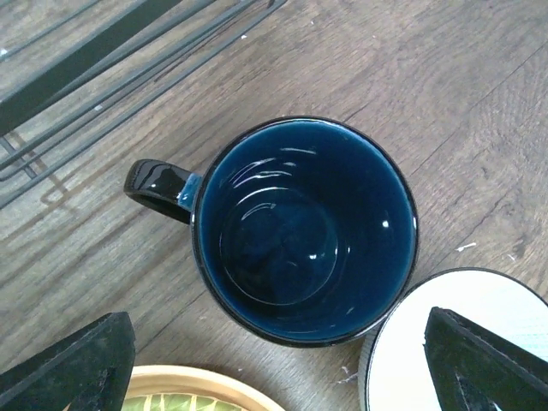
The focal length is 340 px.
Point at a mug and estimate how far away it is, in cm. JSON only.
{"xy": [300, 214], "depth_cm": 20.7}
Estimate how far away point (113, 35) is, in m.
0.108
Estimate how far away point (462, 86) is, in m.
0.255
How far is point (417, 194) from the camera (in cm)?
23.2
